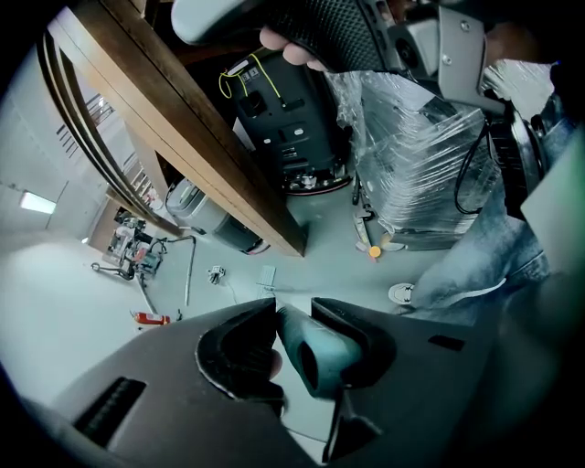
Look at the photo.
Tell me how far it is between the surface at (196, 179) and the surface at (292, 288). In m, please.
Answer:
About 0.917 metres, straight-line.
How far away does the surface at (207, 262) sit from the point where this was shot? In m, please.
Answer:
The depth is 1.508 metres.
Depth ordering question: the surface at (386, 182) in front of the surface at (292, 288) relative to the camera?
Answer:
Yes
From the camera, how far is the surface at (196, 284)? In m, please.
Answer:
1.429 metres or so.
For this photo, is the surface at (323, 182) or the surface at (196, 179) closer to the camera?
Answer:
The surface at (196, 179) is nearer the lens.
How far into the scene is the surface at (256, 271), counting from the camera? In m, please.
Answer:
The camera is 1.190 metres from the surface at (256, 271).
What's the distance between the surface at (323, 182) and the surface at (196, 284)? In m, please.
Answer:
Straight line: 1.839 metres.
